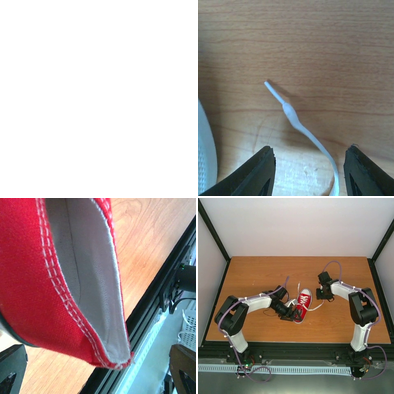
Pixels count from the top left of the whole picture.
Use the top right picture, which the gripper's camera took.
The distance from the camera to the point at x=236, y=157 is 11.9 cm.
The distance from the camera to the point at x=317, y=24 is 9.8 cm.
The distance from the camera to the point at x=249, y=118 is 11.4 cm.
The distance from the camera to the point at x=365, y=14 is 9.2 cm.
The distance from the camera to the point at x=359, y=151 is 7.8 cm.
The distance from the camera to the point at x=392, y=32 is 9.0 cm.
